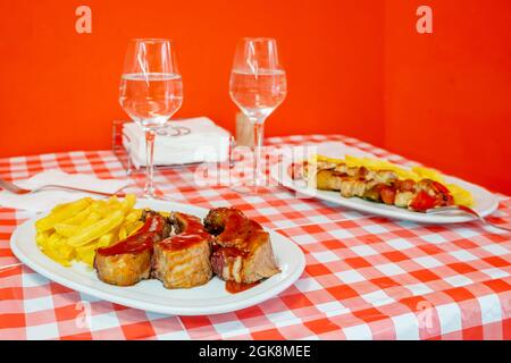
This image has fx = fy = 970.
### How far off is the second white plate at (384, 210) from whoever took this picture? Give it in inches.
About 47.4 inches.

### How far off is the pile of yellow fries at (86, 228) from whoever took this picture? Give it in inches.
About 41.3 inches.

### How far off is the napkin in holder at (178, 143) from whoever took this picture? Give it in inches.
About 58.3 inches.

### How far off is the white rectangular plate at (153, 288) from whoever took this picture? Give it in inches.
About 38.6 inches.

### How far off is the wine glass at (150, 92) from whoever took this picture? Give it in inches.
About 48.7 inches.

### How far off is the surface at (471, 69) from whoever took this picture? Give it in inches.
About 77.6 inches.

